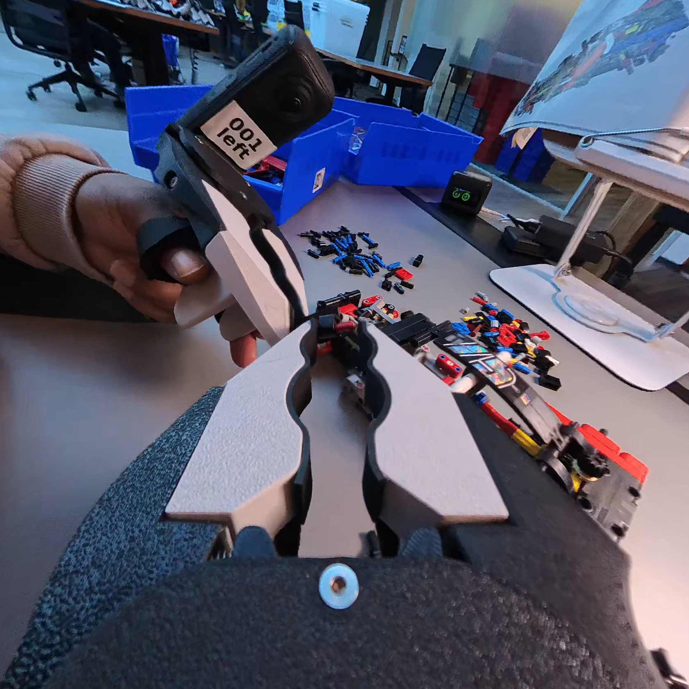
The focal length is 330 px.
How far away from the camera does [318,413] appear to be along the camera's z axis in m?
0.231

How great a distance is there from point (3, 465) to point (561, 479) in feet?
0.939

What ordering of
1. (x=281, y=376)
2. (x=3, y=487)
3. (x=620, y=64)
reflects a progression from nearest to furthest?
(x=281, y=376) → (x=3, y=487) → (x=620, y=64)

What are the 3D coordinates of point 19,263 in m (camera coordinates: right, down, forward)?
(-0.242, -0.060, 0.245)

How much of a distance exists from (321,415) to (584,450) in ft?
0.519

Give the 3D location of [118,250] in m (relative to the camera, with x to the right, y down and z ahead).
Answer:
(-0.139, -0.057, 0.204)

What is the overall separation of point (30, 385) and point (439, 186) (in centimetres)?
76.6

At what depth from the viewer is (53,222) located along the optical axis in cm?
19.7

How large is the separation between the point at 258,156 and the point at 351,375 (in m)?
0.165

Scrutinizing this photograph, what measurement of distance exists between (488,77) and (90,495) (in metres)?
5.777

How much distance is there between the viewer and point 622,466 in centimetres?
18.9

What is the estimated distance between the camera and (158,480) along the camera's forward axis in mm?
68

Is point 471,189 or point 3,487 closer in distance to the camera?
point 3,487

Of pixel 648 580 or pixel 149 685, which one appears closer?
pixel 149 685

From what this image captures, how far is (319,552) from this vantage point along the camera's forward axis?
16.6cm

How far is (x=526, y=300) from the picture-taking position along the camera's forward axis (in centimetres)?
41.6

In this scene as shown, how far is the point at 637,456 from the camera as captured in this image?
26.3cm

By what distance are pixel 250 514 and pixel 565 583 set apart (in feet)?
0.182

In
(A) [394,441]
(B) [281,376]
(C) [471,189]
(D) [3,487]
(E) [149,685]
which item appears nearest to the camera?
(E) [149,685]

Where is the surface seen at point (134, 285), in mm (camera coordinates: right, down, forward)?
(-128, -35, 201)

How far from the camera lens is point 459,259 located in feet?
1.568

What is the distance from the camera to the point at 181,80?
3538 mm

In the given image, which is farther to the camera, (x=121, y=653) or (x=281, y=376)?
(x=281, y=376)
